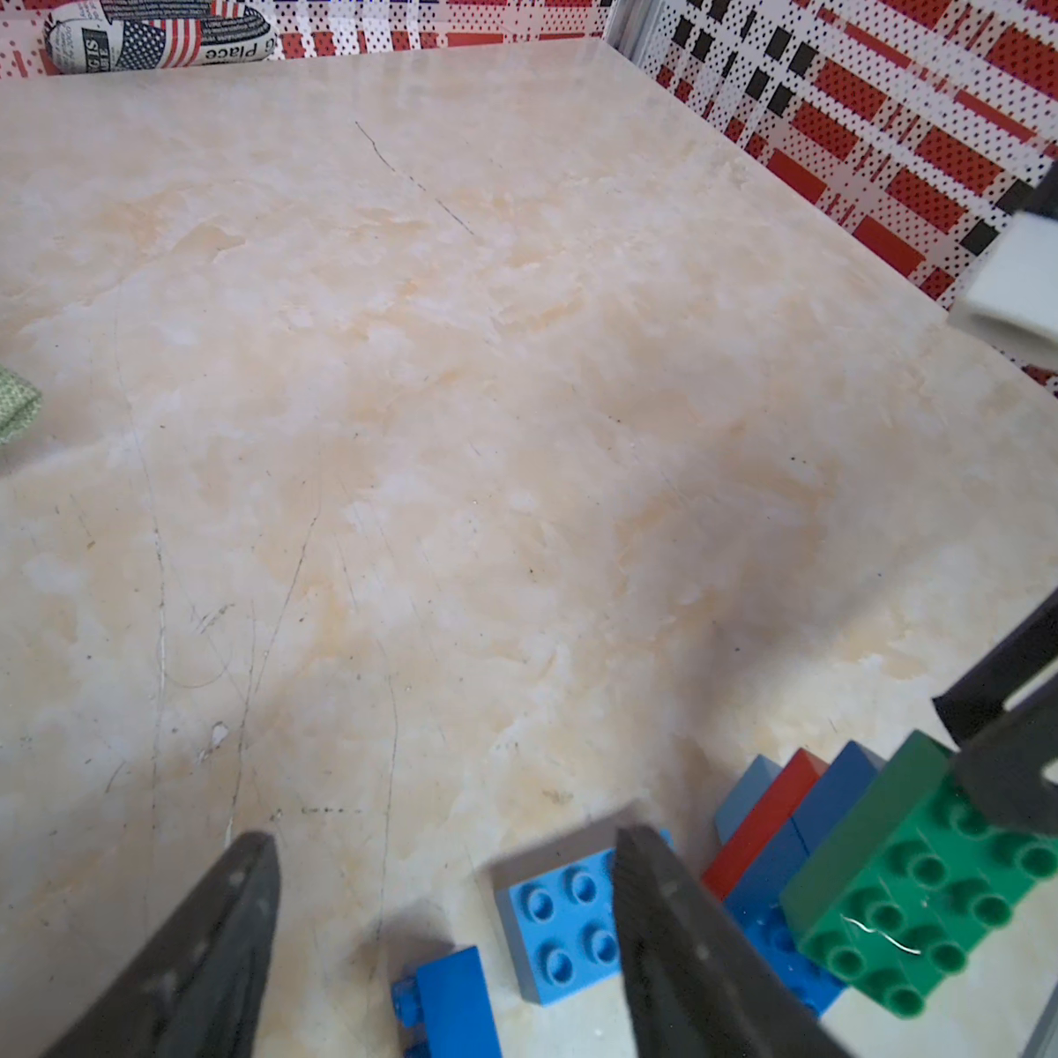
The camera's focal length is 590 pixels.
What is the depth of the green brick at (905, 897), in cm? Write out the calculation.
Physical size ≈ 5.3 cm
Edges: (840, 978), (977, 811)
Apparent size = sqrt((977 - 840)^2 + (978 - 811)^2) = 216 px
Depth = focal length * physical size / apparent size = 590 * 5.3 / 216 = 14.5 cm
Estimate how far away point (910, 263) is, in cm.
56.0
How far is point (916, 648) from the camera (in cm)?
30.4
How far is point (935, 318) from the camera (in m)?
0.476
